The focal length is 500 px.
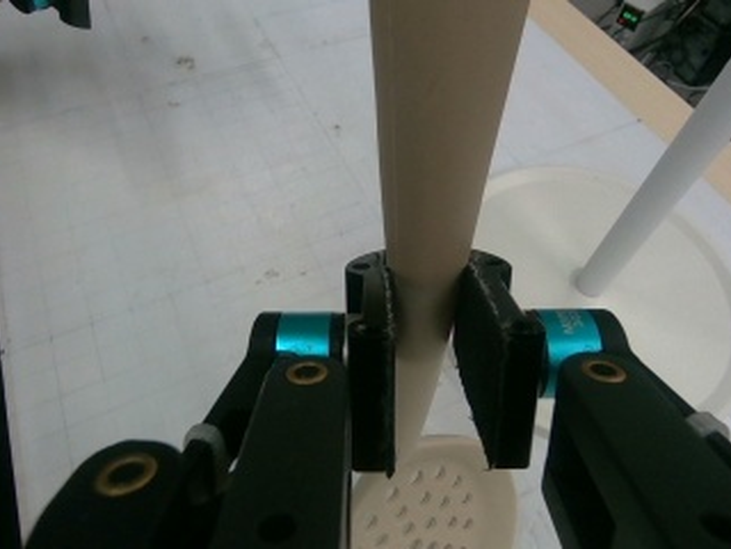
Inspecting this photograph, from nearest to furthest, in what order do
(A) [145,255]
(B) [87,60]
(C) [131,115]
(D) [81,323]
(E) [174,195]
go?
1. (D) [81,323]
2. (A) [145,255]
3. (E) [174,195]
4. (C) [131,115]
5. (B) [87,60]

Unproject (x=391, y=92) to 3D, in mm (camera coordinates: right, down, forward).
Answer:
(4, -27, 73)

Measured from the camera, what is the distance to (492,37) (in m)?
0.06

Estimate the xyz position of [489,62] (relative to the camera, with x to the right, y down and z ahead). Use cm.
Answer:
(1.7, -2.9, 6.7)

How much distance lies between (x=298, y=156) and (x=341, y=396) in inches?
13.21

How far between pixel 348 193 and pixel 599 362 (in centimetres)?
30.3

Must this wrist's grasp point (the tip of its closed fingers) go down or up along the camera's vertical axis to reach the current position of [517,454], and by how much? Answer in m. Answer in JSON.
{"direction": "down", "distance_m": 0.022}

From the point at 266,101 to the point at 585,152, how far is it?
26.4 cm

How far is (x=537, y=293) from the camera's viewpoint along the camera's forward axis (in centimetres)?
30.4

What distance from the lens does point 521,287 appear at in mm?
307

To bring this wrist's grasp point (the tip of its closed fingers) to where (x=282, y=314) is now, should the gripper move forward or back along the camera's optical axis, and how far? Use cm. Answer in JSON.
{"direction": "back", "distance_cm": 2.0}

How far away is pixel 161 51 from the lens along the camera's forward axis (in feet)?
1.44

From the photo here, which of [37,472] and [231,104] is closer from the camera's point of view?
[37,472]

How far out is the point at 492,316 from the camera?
0.08 meters

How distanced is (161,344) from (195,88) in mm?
234

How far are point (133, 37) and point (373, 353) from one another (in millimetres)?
480

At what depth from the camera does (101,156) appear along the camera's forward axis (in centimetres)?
37.0

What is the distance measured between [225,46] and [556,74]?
302mm

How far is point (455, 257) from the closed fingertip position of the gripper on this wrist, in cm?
2.1

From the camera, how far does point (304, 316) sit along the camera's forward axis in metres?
0.09

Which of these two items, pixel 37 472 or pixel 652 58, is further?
pixel 652 58

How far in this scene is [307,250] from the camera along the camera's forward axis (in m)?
0.33

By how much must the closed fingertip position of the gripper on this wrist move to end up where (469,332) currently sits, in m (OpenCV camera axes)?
(0.011, 0.003, -0.013)

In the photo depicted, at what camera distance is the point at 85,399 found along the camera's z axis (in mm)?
273

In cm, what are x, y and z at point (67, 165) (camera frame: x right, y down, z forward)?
(-21.9, -8.0, 36.4)

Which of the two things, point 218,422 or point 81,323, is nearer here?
point 218,422

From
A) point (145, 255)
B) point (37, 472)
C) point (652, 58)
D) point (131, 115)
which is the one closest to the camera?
point (37, 472)
